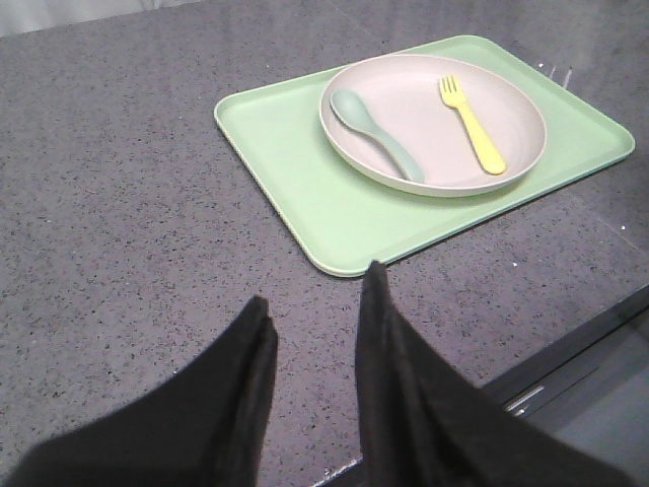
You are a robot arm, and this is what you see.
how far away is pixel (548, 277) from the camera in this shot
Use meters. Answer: 0.397 meters
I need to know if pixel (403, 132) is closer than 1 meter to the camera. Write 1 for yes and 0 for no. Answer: 1
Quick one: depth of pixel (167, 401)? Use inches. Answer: 2.9 inches
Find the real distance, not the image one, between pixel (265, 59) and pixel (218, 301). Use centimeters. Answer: 35.5 centimeters
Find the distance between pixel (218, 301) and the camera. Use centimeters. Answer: 37.1 centimeters
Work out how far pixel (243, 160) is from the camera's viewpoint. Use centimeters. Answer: 46.4 centimeters
